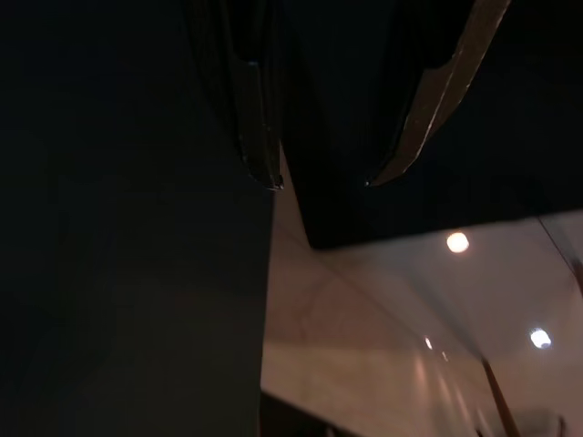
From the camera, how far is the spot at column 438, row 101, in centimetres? approx. 7.3 centimetres
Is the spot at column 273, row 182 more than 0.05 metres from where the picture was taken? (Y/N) Y
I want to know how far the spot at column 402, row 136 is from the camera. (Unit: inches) approx. 3.3 inches
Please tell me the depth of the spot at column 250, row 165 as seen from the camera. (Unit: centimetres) approx. 9.6 centimetres
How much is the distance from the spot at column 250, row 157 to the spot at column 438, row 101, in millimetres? approx. 46 millimetres
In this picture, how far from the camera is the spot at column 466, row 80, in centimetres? approx. 7.0 centimetres
